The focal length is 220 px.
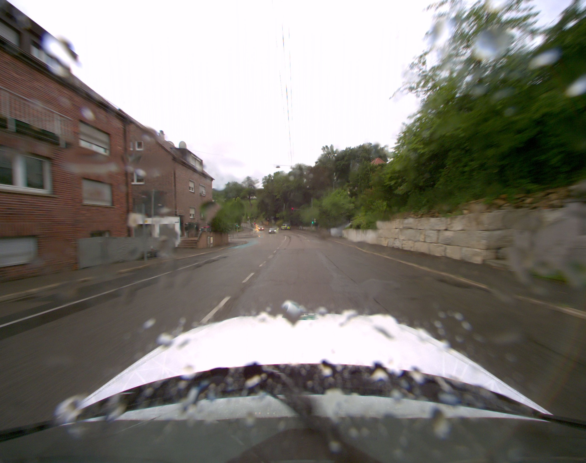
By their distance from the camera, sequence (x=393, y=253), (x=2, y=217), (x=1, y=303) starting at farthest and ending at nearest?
(x=393, y=253)
(x=2, y=217)
(x=1, y=303)

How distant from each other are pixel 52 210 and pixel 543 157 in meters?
18.2

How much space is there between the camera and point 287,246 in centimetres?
2010

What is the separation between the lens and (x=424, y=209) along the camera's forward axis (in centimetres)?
1424

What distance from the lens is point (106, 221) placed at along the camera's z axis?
12472mm

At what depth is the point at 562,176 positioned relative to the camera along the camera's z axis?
8.02 m

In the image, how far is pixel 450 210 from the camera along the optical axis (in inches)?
443

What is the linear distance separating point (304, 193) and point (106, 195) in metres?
65.4

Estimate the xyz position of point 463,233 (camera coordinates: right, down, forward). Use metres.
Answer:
(7.14, 0.13, 9.40)

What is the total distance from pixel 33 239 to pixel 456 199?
17362 millimetres

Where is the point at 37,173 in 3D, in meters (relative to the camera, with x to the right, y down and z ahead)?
(-10.00, -2.14, 8.45)

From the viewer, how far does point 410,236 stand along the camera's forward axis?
45.9ft

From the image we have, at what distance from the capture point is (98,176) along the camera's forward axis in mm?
11945

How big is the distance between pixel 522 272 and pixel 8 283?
15.6 metres

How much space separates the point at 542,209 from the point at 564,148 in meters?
2.02

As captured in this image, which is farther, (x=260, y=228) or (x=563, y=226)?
(x=260, y=228)

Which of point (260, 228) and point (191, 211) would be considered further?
point (260, 228)

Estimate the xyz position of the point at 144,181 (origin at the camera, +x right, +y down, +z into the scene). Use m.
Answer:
(-13.79, -4.37, 19.77)

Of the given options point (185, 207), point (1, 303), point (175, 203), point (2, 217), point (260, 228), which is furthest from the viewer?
point (260, 228)

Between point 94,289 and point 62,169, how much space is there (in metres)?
5.38

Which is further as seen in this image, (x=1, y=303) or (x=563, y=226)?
(x=563, y=226)

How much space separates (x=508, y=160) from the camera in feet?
30.6

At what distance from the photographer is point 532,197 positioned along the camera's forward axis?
27.0 ft
